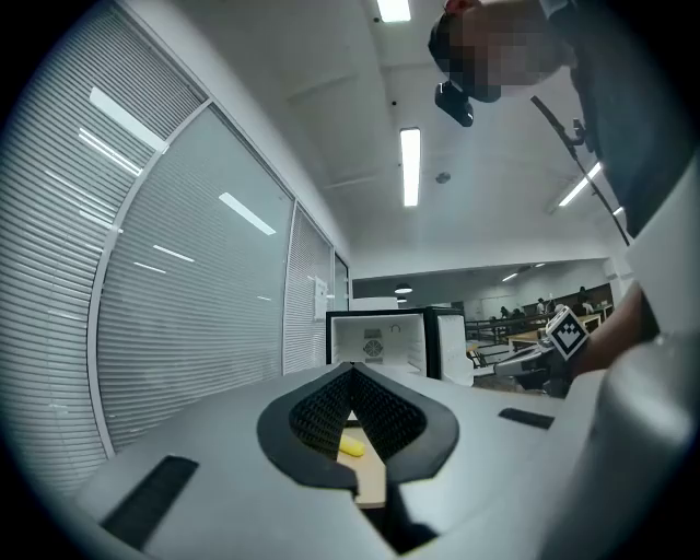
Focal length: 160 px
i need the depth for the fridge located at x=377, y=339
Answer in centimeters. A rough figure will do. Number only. 82
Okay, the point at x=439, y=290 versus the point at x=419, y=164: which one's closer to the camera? point at x=419, y=164
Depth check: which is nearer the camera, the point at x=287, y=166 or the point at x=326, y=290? point at x=287, y=166
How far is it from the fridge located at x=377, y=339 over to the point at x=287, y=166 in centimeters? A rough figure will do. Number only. 170
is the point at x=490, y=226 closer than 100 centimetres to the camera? No.
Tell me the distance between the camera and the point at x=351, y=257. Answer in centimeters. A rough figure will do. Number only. 338
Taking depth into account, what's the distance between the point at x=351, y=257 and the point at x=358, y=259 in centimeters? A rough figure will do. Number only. 15
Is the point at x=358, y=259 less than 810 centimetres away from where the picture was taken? Yes.
